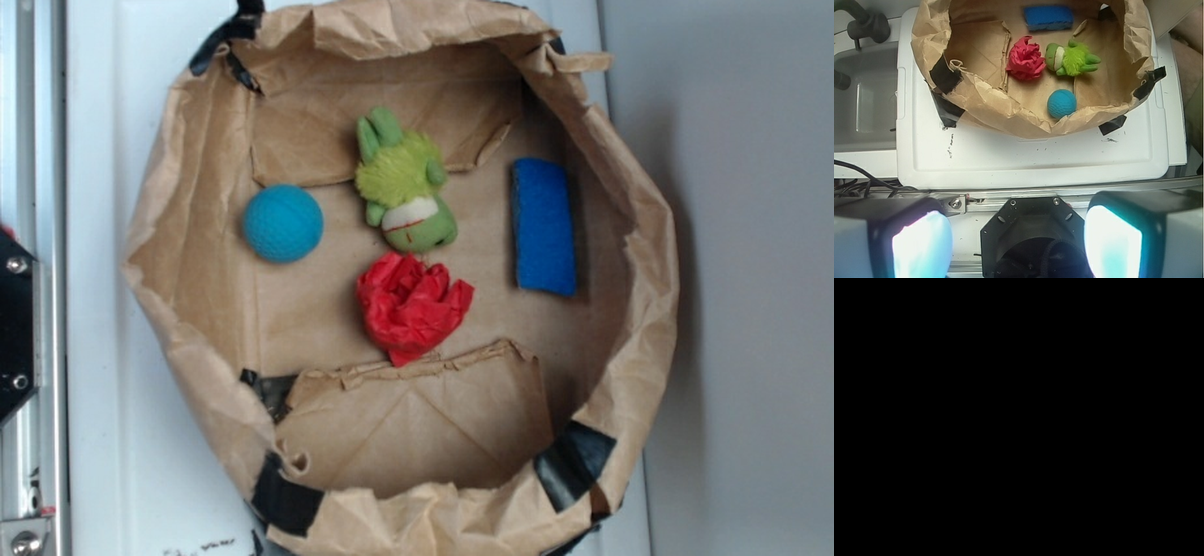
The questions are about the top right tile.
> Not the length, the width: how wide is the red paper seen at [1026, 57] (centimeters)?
5.0cm
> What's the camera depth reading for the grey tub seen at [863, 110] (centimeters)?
36.7cm
